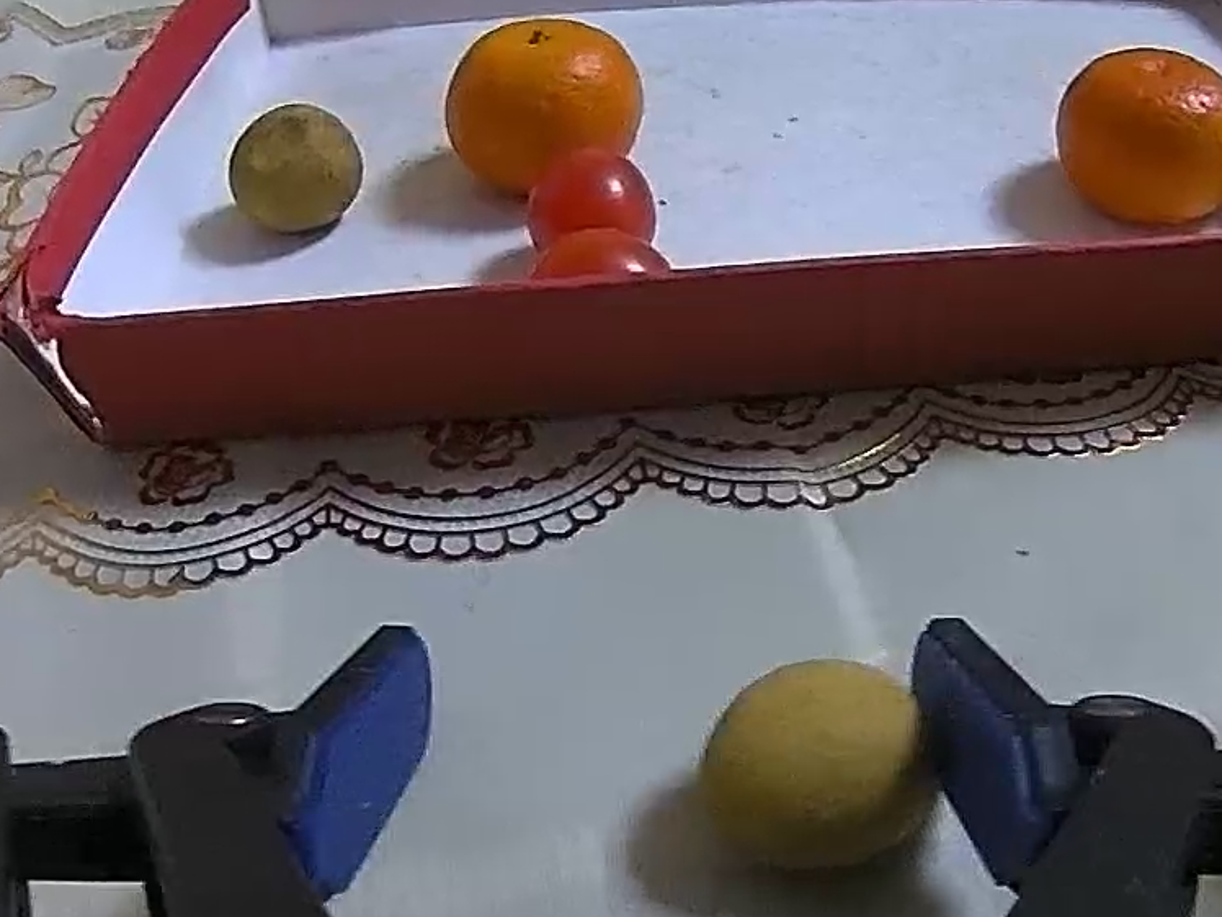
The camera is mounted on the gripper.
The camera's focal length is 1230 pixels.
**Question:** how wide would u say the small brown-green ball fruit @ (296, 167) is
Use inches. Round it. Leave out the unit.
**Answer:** 1

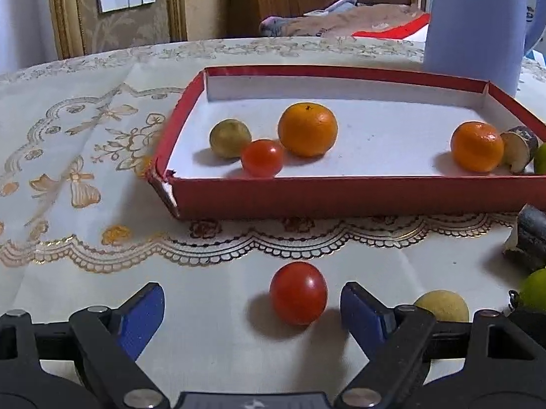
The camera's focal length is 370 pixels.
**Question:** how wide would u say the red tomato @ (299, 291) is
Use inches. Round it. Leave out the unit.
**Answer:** 1

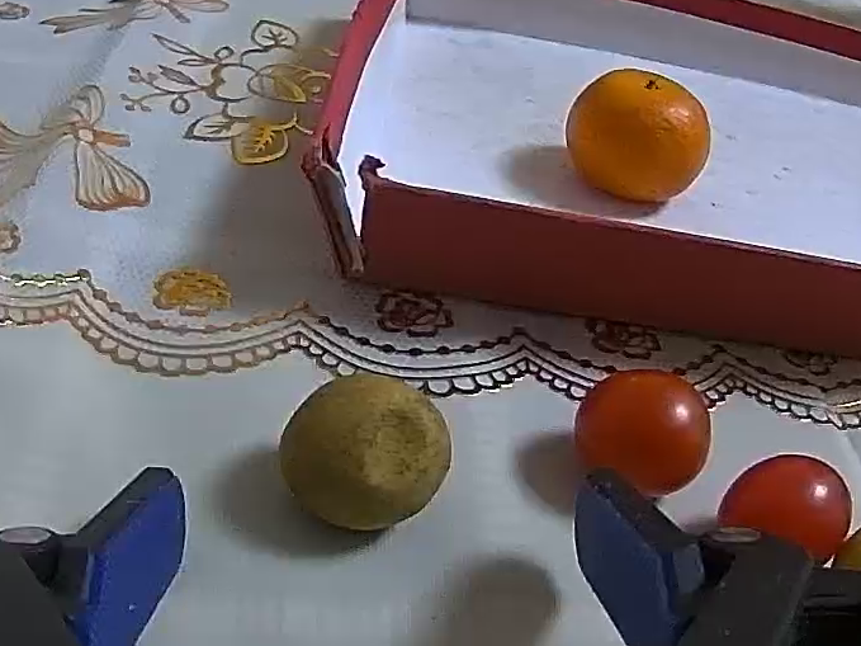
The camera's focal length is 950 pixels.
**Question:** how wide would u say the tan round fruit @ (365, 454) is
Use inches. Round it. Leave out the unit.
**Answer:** 1

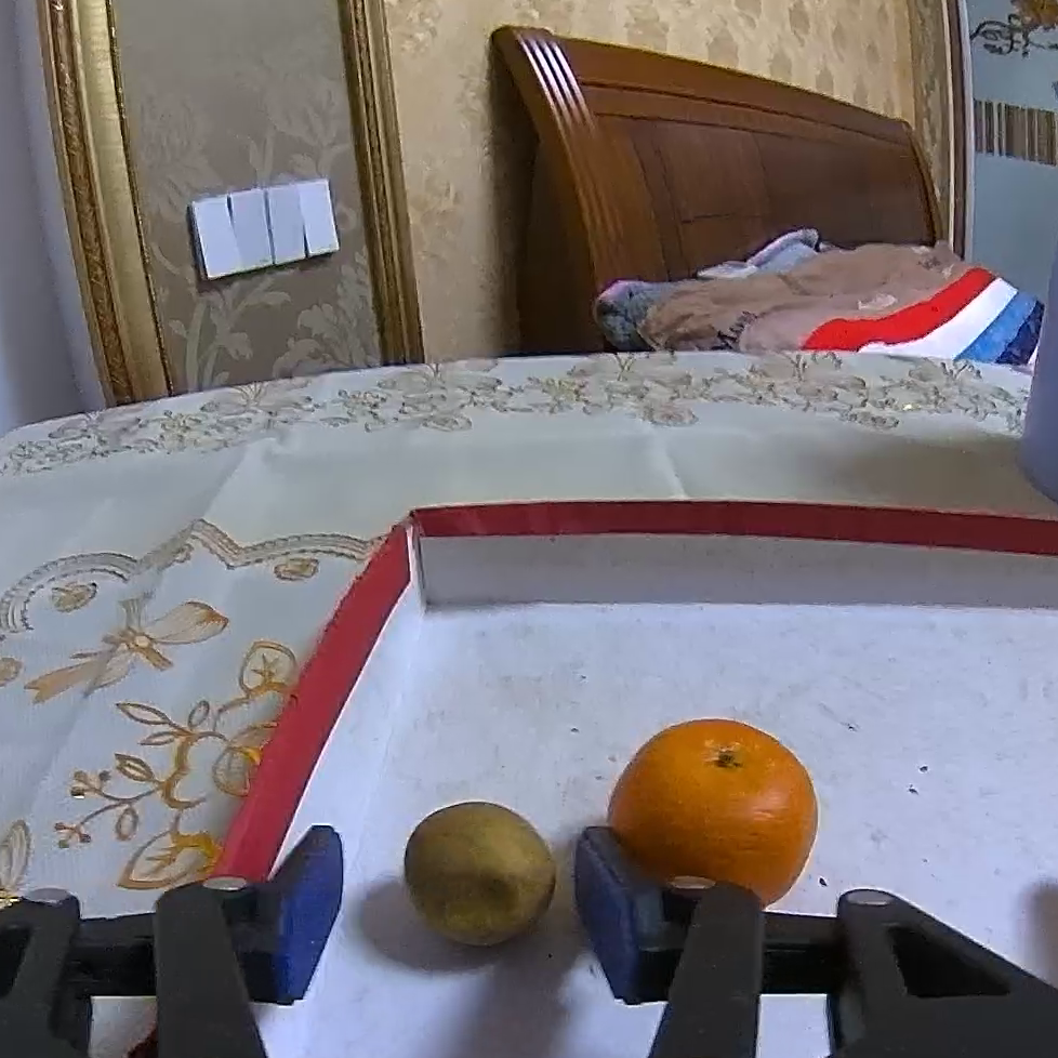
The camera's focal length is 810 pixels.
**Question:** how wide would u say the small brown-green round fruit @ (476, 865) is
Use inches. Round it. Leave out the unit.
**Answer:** 1

